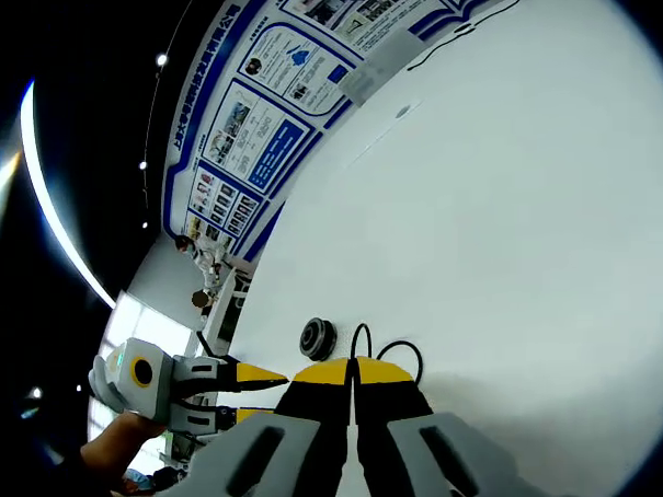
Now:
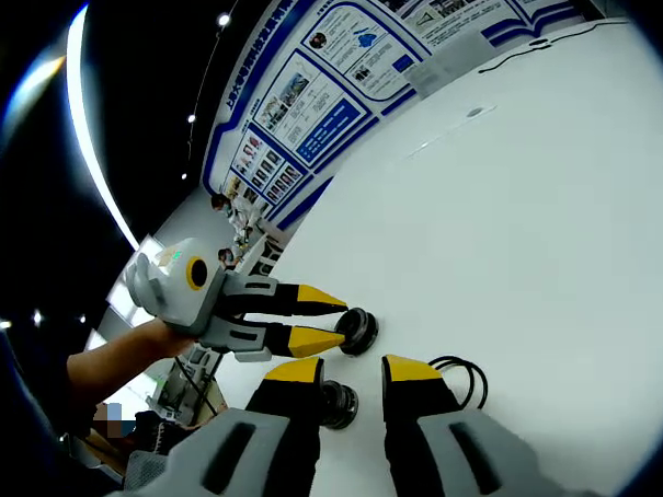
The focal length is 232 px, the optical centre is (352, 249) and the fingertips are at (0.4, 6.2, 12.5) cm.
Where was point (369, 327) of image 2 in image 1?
[327, 333]
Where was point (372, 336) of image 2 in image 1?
[332, 341]
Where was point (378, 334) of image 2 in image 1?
[337, 337]
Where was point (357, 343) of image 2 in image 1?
[319, 350]
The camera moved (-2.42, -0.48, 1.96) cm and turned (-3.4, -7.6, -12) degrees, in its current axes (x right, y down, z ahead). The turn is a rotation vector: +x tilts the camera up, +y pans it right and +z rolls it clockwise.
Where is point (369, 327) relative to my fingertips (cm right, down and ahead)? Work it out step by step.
Same point in image 1: (327, 333)
Lens distortion: too large to triangulate
Depth ≈ 19.3 cm
Right of the camera ≈ 1.4 cm
Down from the camera ≈ 6.9 cm
From the fingertips = (right, down, depth) - fingertips = (1.4, 6.9, 19.3) - (0.4, 6.2, 12.5) = (1.0, 0.7, 6.8) cm
Would closing now pinch that exact spot? no
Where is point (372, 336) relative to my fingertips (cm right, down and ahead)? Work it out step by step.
Same point in image 1: (332, 341)
Lens distortion: too large to triangulate
Depth ≈ 19.2 cm
Right of the camera ≈ 1.7 cm
Down from the camera ≈ 7.7 cm
From the fingertips = (right, down, depth) - fingertips = (1.7, 7.7, 19.2) - (0.4, 6.2, 12.5) = (1.3, 1.5, 6.7) cm
Would closing now pinch that exact spot? no
